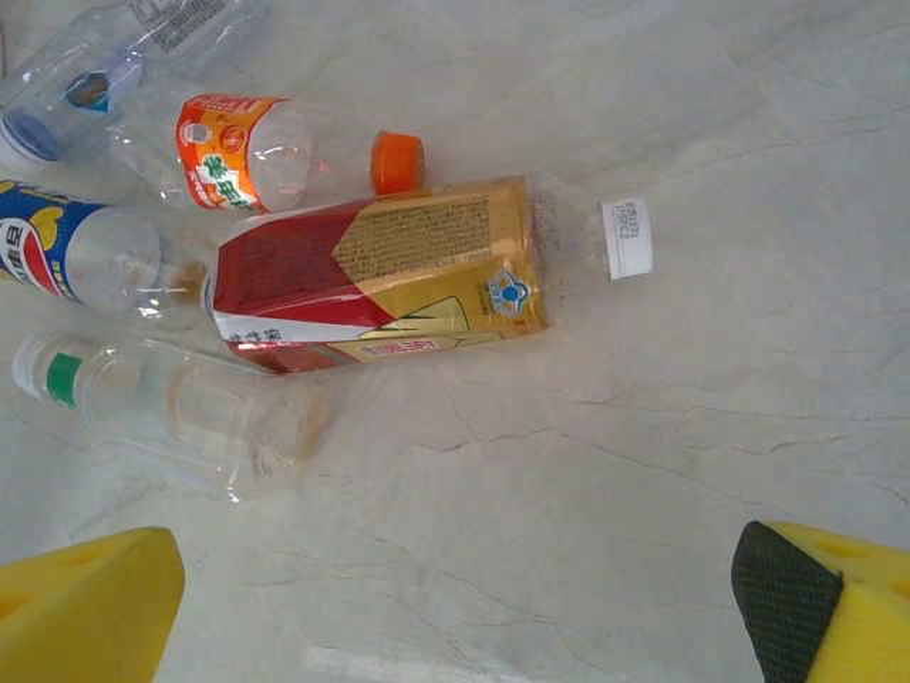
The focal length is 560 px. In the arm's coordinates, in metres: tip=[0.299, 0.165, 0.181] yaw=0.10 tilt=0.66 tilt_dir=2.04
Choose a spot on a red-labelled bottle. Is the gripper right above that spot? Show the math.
Red-labelled bottle: at (377, 278)
Going straight down, the gripper lands at: (555, 472)
Error right in the image ~ -0.058 m
Error up in the image ~ 0.078 m
Image right, in the arm's axes = (cos(yaw), sin(yaw)) = (cos(0.10), sin(0.10)) = (0.995, 0.100)
Image up, in the arm's axes = (-sin(yaw), cos(yaw)) = (-0.100, 0.995)
Move = error right * image right + error up * image up = -0.058 * (0.995, 0.100) + 0.078 * (-0.100, 0.995) = (-0.066, 0.072) m
New position = tip + move = (0.299, 0.165) + (-0.066, 0.072) = (0.233, 0.237) m
Distance to move = sqrt((-0.066)**2 + 0.072**2) = 0.098 m
Lined up (within 0.02 m)? 0.098 >= 0.02, so no
